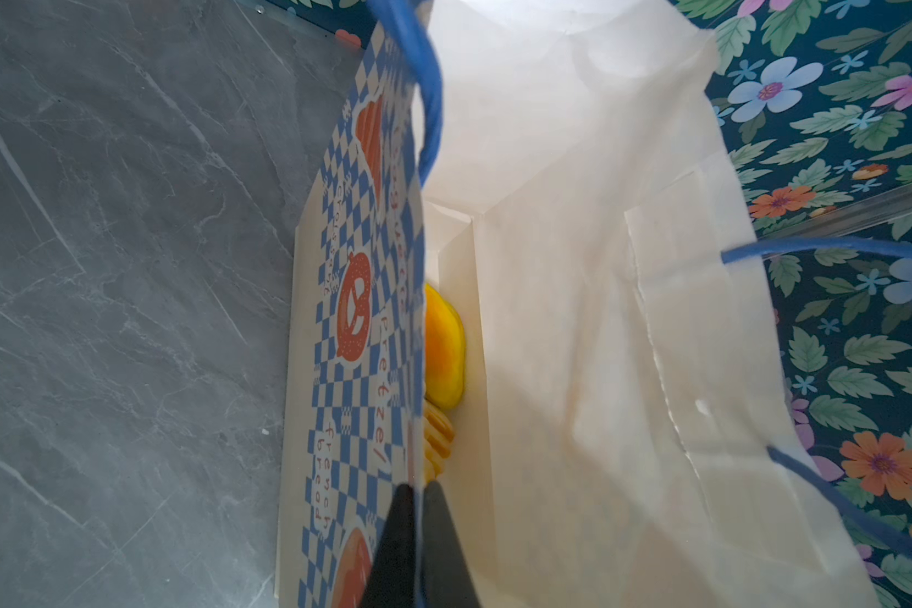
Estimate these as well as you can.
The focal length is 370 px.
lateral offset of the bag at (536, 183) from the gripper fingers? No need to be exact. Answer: right by 8 centimetres
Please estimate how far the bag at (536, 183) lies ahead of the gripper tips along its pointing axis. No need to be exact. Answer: 20 centimetres
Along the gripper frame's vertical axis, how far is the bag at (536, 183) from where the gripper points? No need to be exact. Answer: up by 4 centimetres
